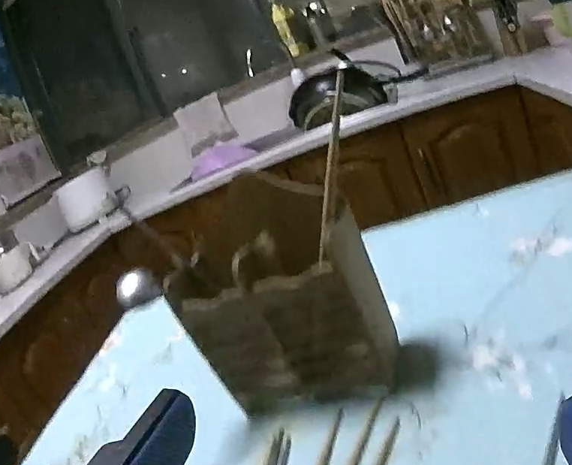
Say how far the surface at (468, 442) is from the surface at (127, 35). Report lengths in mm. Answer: Looks like 2062 millimetres.
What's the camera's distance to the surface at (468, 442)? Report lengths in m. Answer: The camera is 0.235 metres from the surface at (468, 442).
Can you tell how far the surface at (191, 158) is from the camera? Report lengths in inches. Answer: The surface at (191, 158) sits about 72.1 inches away.
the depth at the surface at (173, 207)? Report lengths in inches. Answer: 54.9 inches from the camera.
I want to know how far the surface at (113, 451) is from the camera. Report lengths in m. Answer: Looks like 0.084 metres.
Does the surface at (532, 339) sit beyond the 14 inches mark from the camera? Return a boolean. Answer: False
